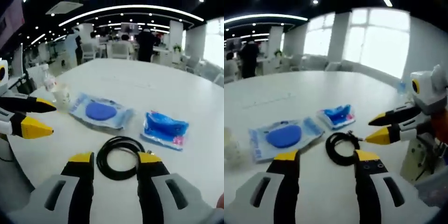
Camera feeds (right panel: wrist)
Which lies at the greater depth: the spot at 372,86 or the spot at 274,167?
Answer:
The spot at 372,86
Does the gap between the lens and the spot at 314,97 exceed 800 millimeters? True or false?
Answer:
False
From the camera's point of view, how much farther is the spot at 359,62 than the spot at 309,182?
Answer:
2161 millimeters
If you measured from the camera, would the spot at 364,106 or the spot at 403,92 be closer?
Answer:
The spot at 364,106
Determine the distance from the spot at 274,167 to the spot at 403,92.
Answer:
1532 millimeters
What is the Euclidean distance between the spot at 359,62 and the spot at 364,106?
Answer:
2240 millimeters
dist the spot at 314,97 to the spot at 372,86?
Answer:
806 millimeters
